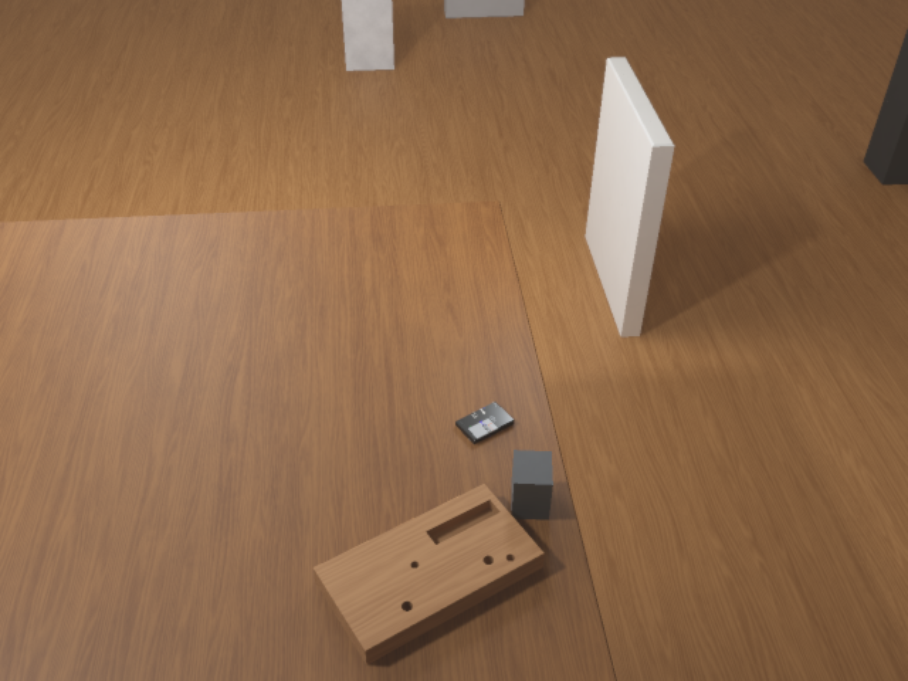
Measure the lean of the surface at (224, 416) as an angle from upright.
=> 90°
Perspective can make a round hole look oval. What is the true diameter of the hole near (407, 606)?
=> 1.1cm
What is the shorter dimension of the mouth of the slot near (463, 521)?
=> 2.0cm
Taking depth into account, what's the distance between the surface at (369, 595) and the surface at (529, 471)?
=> 21.0cm
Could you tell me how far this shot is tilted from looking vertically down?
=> 49°
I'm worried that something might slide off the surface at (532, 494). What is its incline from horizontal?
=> 90°
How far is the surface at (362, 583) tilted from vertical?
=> 90°
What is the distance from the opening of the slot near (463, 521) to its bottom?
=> 1.3cm
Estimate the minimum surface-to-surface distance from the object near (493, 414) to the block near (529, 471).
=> 7.3cm
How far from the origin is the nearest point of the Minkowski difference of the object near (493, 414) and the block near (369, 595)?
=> 7.9cm
